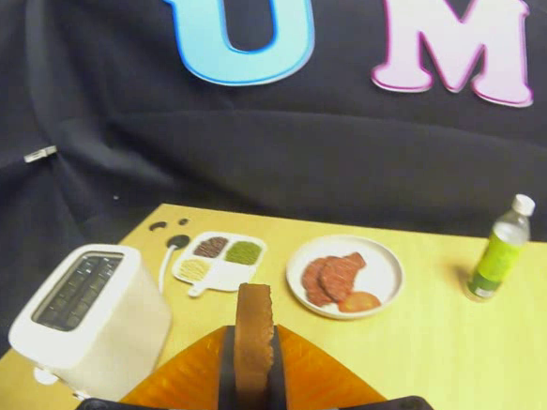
Checking: how far is the bread slice from my camera right now?
=> 107 millimeters
Please compare the plate and the bench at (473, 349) and say which is nearer to the camera.
=> The bench
Determine whether the toaster or the small divided dish is closer to the camera.
=> The toaster
